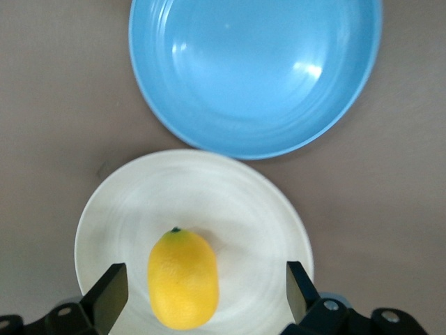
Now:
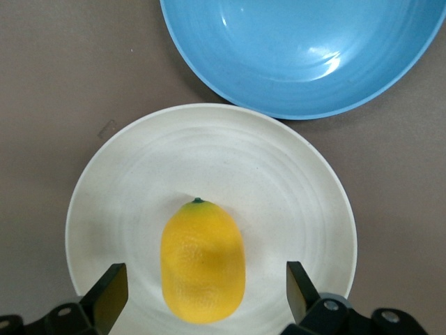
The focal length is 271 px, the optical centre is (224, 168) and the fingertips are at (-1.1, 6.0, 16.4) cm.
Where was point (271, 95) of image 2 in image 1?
[234, 135]
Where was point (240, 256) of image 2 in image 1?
[213, 273]
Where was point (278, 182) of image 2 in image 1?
[246, 207]
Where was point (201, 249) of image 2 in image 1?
[176, 271]
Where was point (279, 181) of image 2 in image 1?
[247, 207]
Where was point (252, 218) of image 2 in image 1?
[227, 238]
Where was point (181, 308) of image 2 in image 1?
[164, 317]
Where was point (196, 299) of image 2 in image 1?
[175, 310]
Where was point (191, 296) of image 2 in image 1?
[171, 309]
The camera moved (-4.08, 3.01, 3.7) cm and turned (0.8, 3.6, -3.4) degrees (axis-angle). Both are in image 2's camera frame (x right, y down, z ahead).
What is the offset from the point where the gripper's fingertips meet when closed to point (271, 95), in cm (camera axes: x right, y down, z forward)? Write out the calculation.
In image 1: (234, 135)
Lens distortion: small
Without the rotation = (234, 135) rotated by (-0.8, -3.6, 3.4) degrees = (219, 139)
Parallax in x = 219 - 271 = -52 px
Pixels from centre = 219 - 224 = -5 px
Depth = (focal length × move right - pixels from centre × move ahead) / parallax = (271 × (-4.08) - (-5) × 3.7) / (-52) = (-1105.68 - (-18.5)) / (-52) = -1087.18 / (-52) = 20.9 cm
Right of the camera = (x - centre x) × depth / focal length = (271 - 224) × 20.9 / 271 = 3.6 cm
Down from the camera = (y - centre y) × depth / focal length = (95 - 168) × 20.9 / 271 = -5.6 cm
From the fingertips = (right, down, depth) - fingertips = (3.6, -5.6, 20.9) - (-1.1, 6.0, 16.4) = (4.7, -11.6, 4.5) cm
Between the fingers? no
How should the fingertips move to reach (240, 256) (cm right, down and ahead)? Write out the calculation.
In image 1: (213, 273)
Lens distortion: small
Without the rotation = (213, 273) rotated by (-0.8, -3.6, 3.4) degrees = (189, 277)
Parallax in x = 189 - 240 = -51 px
Pixels from centre = 189 - 224 = -35 px
Depth = (focal length × move right - pixels from centre × move ahead) / parallax = (271 × (-4.08) - (-35) × 3.7) / (-51) = (-1105.68 - (-129.5)) / (-51) = -976.18 / (-51) = 19.1 cm
Right of the camera = (x - centre x) × depth / focal length = (240 - 224) × 19.1 / 271 = 1.1 cm
Down from the camera = (y - centre y) × depth / focal length = (256 - 168) × 19.1 / 271 = 6.2 cm
From the fingertips = (right, down, depth) - fingertips = (1.1, 6.2, 19.1) - (-1.1, 6.0, 16.4) = (2.2, 0.2, 2.7) cm
Between the fingers? no
